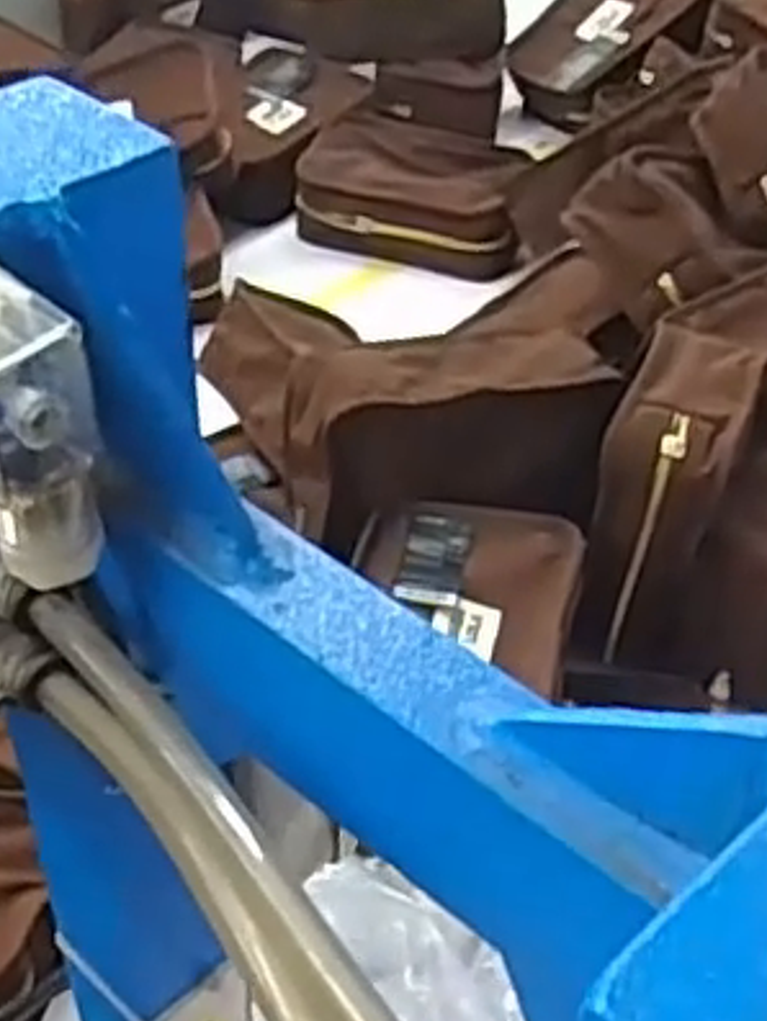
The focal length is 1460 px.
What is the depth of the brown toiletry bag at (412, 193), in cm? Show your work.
Edges: (295, 176), (515, 227)
Real span ≈ 19.3 cm
Span in the image = √((515 - 295)² + (227 - 176)²) = 226 px
Distance from the camera = focal length · real span / span in the image = 1460 · 19.3 / 226 = 124.7 cm
